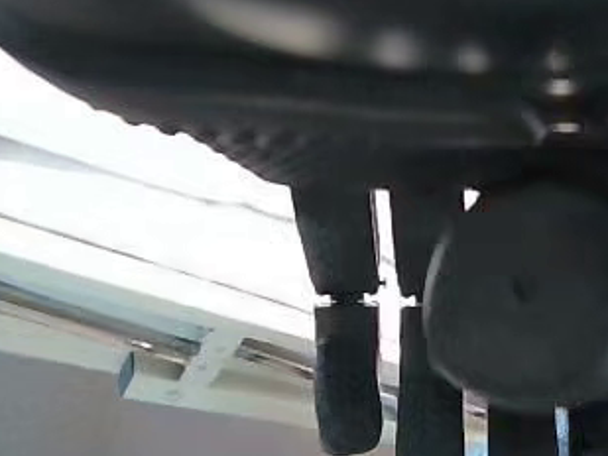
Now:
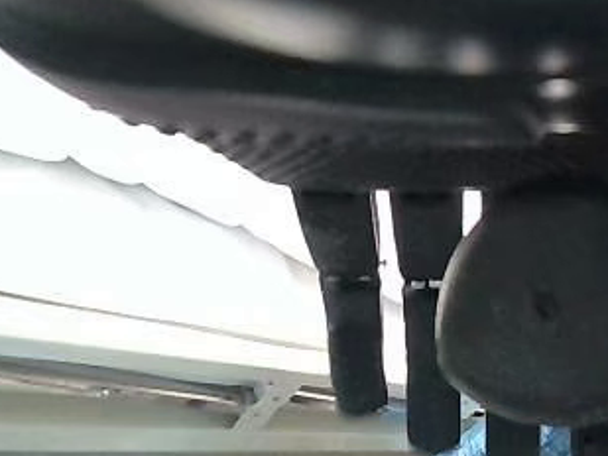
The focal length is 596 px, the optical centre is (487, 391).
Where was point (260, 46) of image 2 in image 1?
on the gripper
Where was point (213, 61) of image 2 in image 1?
on the gripper
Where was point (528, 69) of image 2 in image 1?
on the gripper
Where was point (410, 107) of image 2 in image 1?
on the gripper
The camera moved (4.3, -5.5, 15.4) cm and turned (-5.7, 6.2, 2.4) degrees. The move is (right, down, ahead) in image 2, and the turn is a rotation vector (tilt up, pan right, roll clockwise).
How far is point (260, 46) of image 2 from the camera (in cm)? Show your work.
Same point in image 1: it moves with the camera, so can't triangulate
Depth ≈ 5.2 cm
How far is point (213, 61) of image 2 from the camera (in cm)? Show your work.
Same point in image 1: it moves with the camera, so can't triangulate
Depth ≈ 5.4 cm
